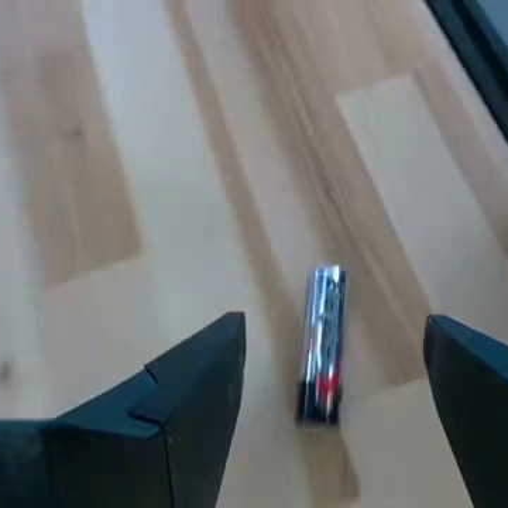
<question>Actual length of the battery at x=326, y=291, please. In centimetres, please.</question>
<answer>About 4.8 cm.</answer>
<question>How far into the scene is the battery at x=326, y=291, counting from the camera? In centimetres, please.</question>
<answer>I'd estimate 14.6 cm.</answer>
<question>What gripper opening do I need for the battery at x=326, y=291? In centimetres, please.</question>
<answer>Best guess: 1.2 cm.</answer>
